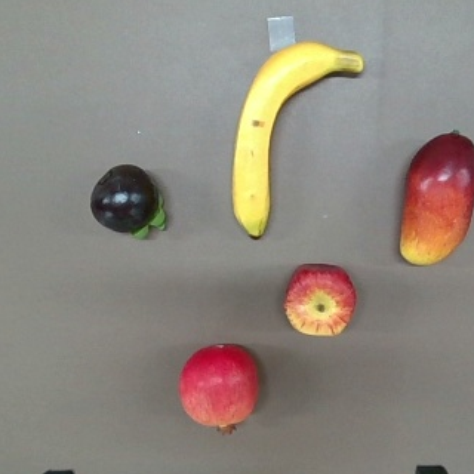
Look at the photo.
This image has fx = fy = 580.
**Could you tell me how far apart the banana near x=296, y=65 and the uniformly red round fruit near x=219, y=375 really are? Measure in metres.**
About 0.286 metres.

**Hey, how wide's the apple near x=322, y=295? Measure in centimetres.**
About 6.3 centimetres.

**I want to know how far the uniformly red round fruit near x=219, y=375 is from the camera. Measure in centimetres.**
About 52.8 centimetres.

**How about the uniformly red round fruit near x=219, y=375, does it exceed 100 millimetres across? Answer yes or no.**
No.

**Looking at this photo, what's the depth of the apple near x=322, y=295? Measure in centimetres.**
About 51.4 centimetres.

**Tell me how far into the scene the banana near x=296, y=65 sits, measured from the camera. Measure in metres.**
About 0.500 metres.

